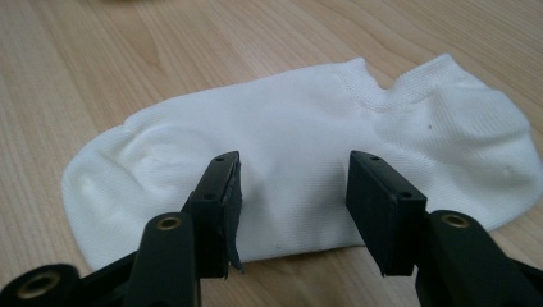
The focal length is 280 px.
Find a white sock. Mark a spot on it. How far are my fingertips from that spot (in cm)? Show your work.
Where the fingertips would meet: pixel (293, 169), depth ≈ 11.2 cm
White sock: pixel (439, 124), depth ≈ 10.4 cm
Ahead = object depth - fingertip depth = 10.4 - 11.2 = -0.8 cm
Right of the fingertips ≈ 5.5 cm
Down from the fingertips ≈ -1.7 cm
Straight-line distance = √(ahead² + right² + down²) = √((-0.8)² + 5.5² + (-1.7)²) = 5.8 cm
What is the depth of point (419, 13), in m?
0.166
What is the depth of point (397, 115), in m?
0.114
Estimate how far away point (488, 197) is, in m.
0.097
